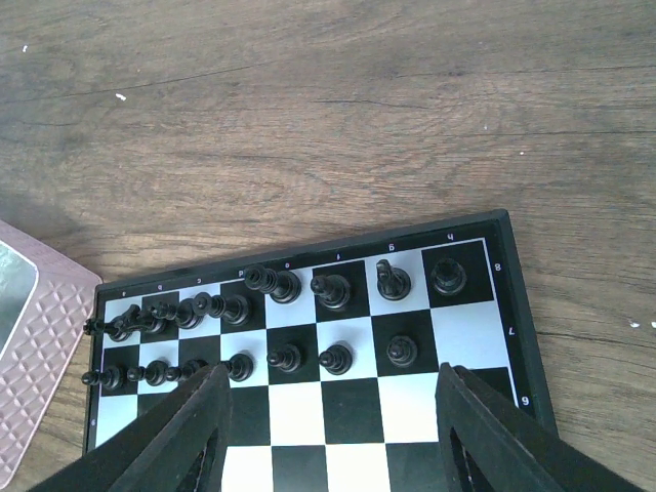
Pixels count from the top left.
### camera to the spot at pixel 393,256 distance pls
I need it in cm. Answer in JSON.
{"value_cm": 22.0}

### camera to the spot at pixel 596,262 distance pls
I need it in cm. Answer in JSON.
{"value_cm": 20.1}

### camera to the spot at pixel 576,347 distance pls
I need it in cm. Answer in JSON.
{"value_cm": 19.5}

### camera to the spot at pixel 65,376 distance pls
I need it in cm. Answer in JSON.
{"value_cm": 30.1}

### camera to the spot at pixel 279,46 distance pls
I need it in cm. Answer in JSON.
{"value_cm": 31.0}

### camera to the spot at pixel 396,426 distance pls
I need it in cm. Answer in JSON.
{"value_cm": 19.8}

